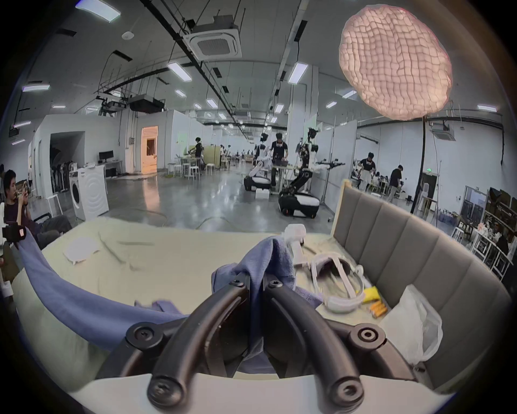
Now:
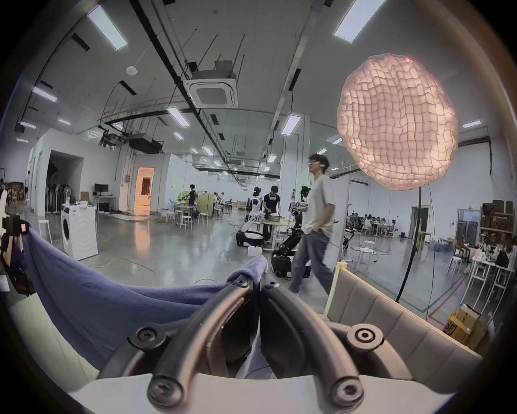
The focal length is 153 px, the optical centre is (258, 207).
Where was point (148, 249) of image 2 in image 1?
[157, 200]
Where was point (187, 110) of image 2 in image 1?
[189, 64]
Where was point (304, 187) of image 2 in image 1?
[311, 129]
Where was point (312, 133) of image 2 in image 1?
[320, 85]
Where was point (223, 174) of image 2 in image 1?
[229, 128]
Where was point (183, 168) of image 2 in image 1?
[188, 122]
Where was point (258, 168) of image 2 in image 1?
[265, 119]
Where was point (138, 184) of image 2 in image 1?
[143, 145]
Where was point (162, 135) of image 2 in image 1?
[163, 94]
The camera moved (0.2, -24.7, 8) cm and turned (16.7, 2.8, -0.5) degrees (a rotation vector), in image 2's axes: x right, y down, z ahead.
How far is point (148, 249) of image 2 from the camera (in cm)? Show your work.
Same point in image 1: (157, 200)
Lens distortion: too large to triangulate
Estimated depth: about 260.4 cm
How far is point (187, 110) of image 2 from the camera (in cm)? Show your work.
Same point in image 1: (189, 64)
Lens distortion: too large to triangulate
Estimated depth: about 358.8 cm
